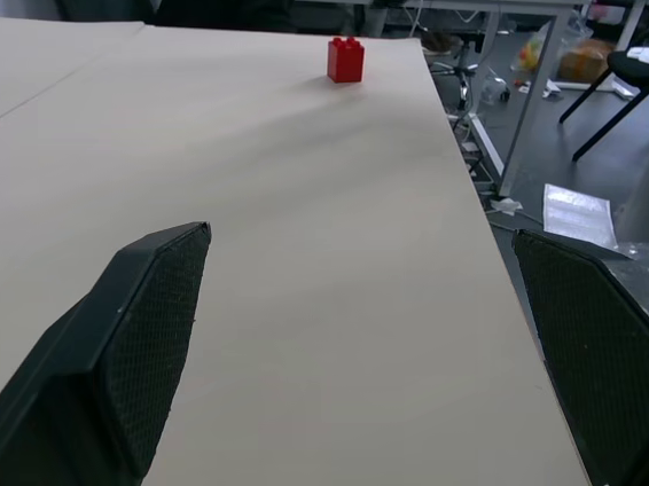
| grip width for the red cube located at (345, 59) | 4.3 centimetres |
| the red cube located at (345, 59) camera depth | 50.4 centimetres |
